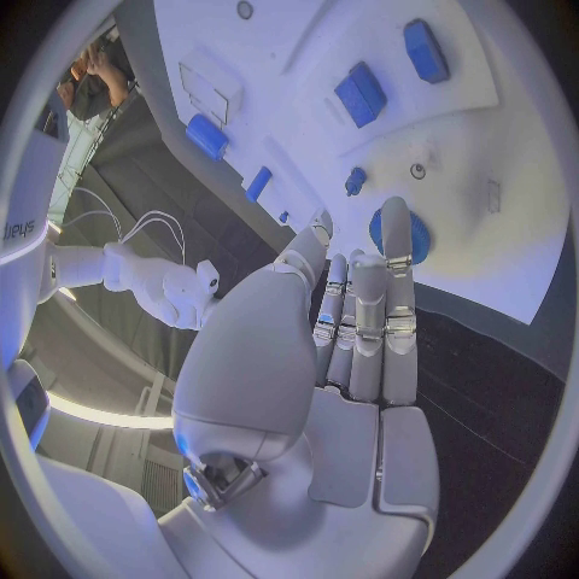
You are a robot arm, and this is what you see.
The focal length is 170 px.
Locate a blue disc with one point. -> (414, 235)
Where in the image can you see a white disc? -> I can't find the white disc in this picture.
